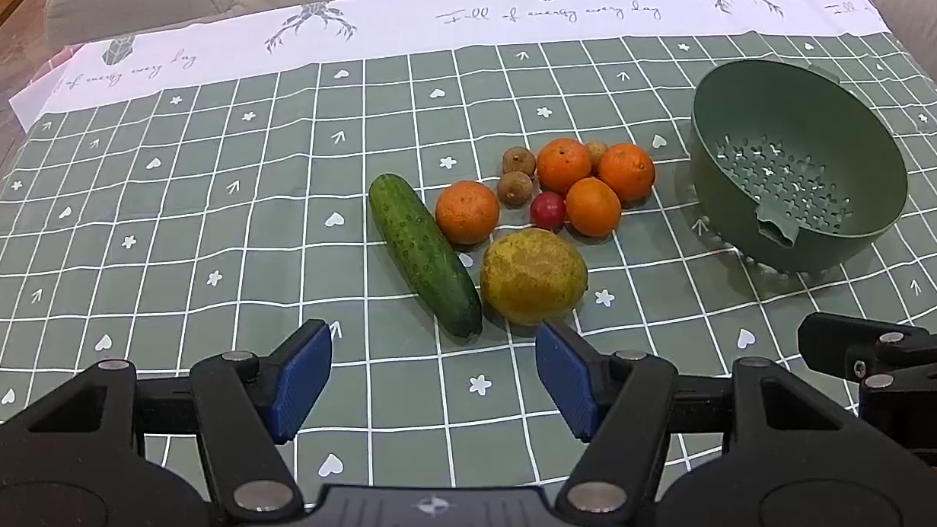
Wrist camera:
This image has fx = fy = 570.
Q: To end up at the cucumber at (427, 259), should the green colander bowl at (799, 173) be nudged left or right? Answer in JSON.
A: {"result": "left"}
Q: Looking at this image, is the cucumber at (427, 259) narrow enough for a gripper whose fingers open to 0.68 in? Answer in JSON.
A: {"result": false}
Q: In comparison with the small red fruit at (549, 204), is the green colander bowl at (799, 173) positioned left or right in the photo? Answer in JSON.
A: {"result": "right"}
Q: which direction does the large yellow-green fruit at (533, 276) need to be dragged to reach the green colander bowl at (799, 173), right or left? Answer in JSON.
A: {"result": "right"}
